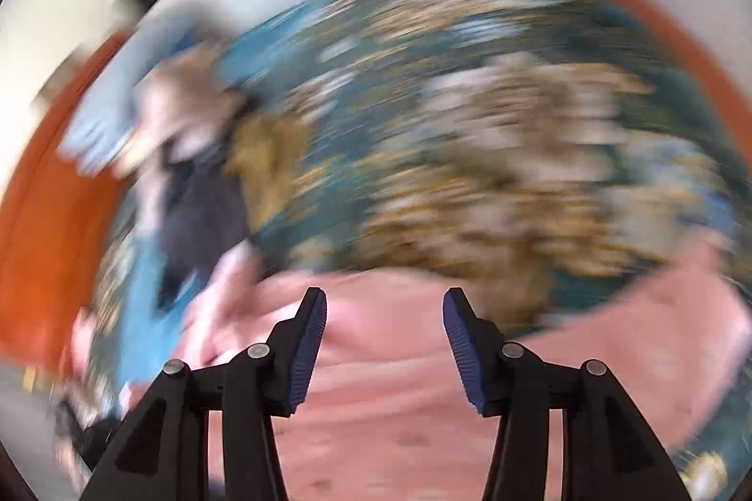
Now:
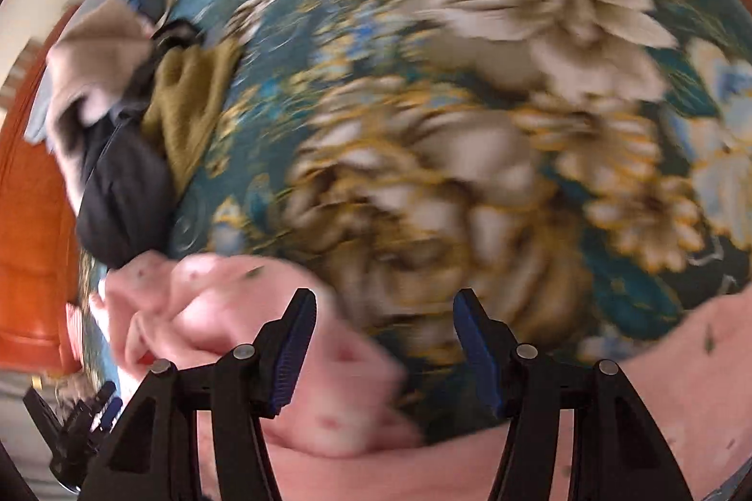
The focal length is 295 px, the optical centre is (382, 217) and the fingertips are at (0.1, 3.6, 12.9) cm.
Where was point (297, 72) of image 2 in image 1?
[358, 159]
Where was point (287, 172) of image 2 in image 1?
[354, 227]
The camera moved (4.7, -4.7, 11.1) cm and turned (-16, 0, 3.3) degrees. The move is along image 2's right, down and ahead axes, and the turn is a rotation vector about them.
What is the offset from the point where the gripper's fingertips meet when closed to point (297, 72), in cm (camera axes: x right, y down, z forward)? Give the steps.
In image 1: (358, 159)
Lens distortion: too large to triangulate
Depth ≈ 26.8 cm
Right of the camera ≈ -8.7 cm
Down from the camera ≈ -15.0 cm
Offset = (right, down, depth) - fingertips = (-8.7, -15.0, 26.8) - (0.1, 3.6, 12.9) = (-8.8, -18.6, 13.9) cm
Would closing now pinch that exact spot? no
